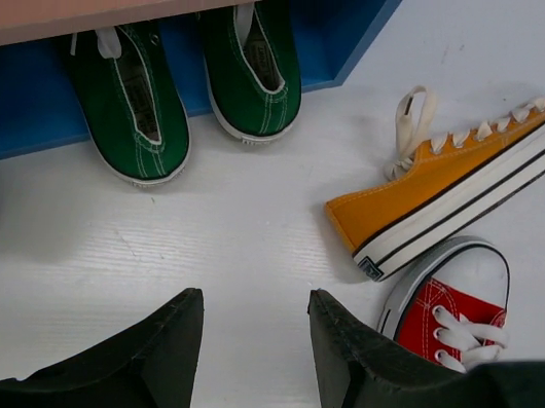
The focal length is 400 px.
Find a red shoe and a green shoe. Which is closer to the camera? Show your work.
Red shoe: pixel (445, 310), depth ≈ 29.1 cm
Green shoe: pixel (116, 66), depth ≈ 24.4 cm
Comparison: 24.4 < 29.1
Closer to the camera: green shoe
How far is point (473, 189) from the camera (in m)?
0.290
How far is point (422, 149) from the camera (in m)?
0.304
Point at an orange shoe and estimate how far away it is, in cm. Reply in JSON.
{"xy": [449, 179], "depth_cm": 29.3}
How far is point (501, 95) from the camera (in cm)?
36.4
